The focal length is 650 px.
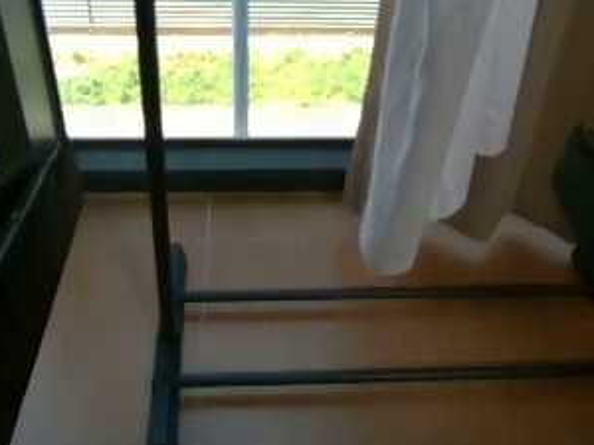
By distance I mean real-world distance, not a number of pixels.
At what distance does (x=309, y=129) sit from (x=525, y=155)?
1.722ft

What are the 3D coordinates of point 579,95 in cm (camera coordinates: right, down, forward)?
(43.5, -19.7, 99.1)

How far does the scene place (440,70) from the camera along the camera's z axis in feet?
1.724

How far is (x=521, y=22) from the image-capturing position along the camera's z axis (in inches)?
28.82

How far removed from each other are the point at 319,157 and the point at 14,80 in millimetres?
622

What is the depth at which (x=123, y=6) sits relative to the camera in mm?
1166

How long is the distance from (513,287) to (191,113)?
0.745 metres

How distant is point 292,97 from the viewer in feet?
4.388

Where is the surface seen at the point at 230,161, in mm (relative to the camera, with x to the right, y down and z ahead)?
(-140, -130, 1333)

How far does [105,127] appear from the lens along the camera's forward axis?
1.311m

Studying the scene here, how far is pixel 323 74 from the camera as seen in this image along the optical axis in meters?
1.312

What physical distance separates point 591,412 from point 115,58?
1027 mm

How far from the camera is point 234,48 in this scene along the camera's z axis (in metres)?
1.291

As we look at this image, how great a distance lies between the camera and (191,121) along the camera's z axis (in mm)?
1392

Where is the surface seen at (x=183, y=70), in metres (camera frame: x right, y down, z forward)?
(-0.240, -0.321, 1.322)

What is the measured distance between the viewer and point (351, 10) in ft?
4.067

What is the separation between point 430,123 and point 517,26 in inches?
10.49
